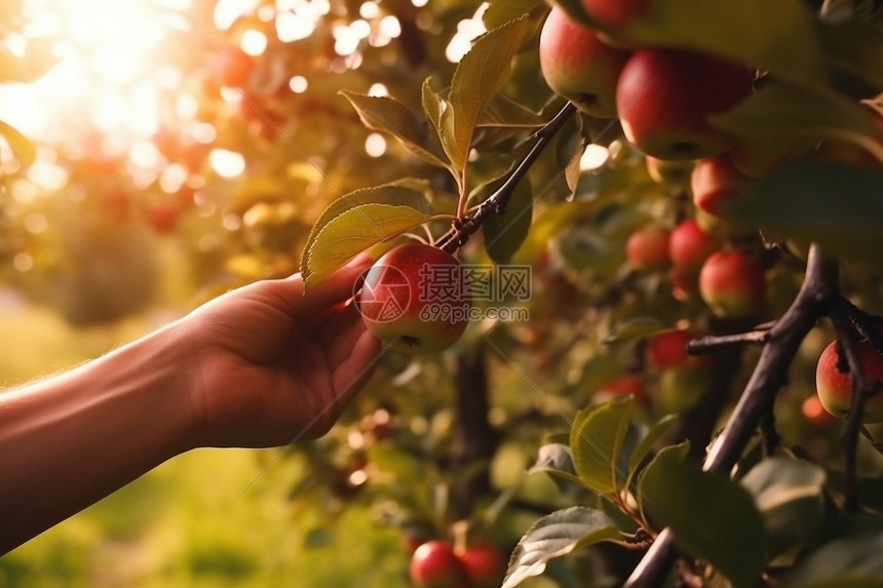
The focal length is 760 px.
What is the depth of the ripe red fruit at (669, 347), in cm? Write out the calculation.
Edges: (647, 354), (688, 354)
Actual span ≈ 6.4 cm
Span in pixels = 688 - 647 = 41 px
Depth = focal length × actual span / span in pixels = 760 × 6.4 / 41 = 118.6 cm
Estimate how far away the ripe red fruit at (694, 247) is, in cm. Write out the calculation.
Edges: (691, 219), (691, 268)
Actual span ≈ 6.7 cm
Span in pixels = 268 - 219 = 49 px
Depth = focal length × actual span / span in pixels = 760 × 6.7 / 49 = 103.9 cm
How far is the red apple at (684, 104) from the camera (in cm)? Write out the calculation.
Edges: (615, 90), (752, 90)
Actual span ≈ 7.9 cm
Span in pixels = 752 - 615 = 137 px
Depth = focal length × actual span / span in pixels = 760 × 7.9 / 137 = 43.8 cm
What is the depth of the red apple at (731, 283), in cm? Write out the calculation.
Edges: (731, 249), (731, 318)
Actual span ≈ 8.3 cm
Span in pixels = 318 - 249 = 69 px
Depth = focal length × actual span / span in pixels = 760 × 8.3 / 69 = 91.4 cm
